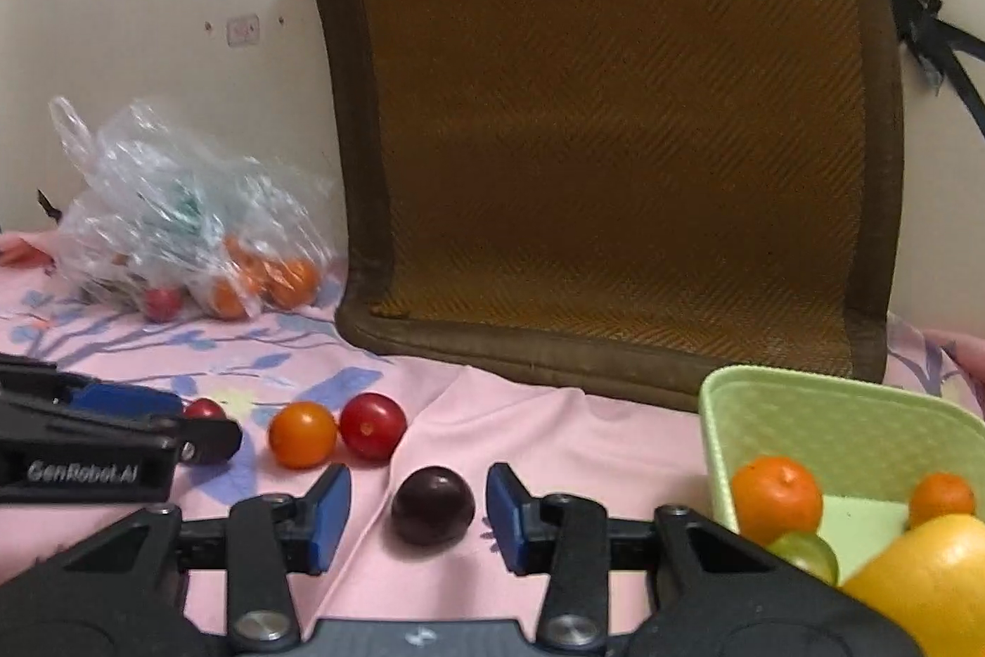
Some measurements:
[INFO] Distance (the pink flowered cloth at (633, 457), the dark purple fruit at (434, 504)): 10 cm
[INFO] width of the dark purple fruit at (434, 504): 3 cm
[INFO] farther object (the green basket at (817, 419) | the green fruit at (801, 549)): The green basket
